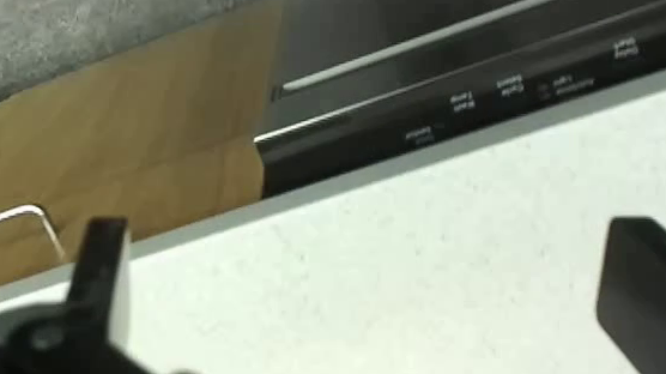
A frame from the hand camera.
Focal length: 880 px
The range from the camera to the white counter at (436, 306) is 56.4 centimeters.
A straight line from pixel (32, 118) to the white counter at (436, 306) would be 73.0 centimeters long.
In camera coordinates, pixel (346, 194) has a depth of 53.6 centimeters.
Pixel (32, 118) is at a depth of 111.1 centimeters.
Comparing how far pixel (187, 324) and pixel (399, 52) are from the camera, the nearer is pixel (187, 324).
